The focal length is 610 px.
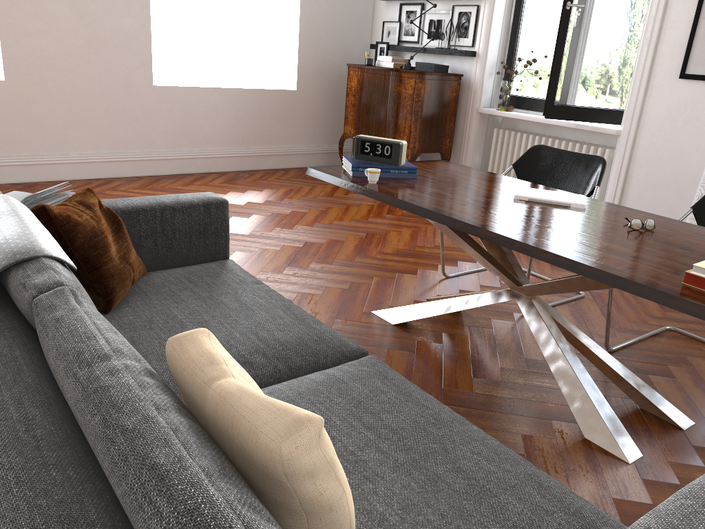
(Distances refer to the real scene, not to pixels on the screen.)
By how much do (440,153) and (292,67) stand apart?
6.48 feet

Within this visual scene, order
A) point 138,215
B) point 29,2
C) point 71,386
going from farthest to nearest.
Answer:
point 29,2 → point 138,215 → point 71,386

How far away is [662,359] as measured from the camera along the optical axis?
122 inches

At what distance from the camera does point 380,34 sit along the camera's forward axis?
7.13 metres

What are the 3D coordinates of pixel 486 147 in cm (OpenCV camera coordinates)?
(140, -137, 638)

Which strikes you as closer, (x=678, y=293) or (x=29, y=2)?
(x=678, y=293)

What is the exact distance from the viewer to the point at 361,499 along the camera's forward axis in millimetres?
1402

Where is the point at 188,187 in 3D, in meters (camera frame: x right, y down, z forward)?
(-1.57, -0.87, 5.85)

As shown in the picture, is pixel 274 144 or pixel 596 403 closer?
pixel 596 403

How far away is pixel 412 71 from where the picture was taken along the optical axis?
5.88 m

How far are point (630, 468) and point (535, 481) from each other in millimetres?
924

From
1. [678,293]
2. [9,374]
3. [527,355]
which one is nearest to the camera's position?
[9,374]

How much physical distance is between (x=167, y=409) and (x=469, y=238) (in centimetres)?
213

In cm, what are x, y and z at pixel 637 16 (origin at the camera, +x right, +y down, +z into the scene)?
(228, -209, 488)

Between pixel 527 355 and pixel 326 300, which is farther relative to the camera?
pixel 326 300

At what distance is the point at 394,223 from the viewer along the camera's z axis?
5.18 meters

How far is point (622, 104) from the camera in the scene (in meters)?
5.12

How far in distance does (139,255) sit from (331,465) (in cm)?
199

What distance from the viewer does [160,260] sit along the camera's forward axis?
2764mm

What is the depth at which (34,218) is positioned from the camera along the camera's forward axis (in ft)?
6.38

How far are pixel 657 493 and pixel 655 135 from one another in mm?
3505

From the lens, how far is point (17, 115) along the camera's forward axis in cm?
533

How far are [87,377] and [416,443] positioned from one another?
87cm
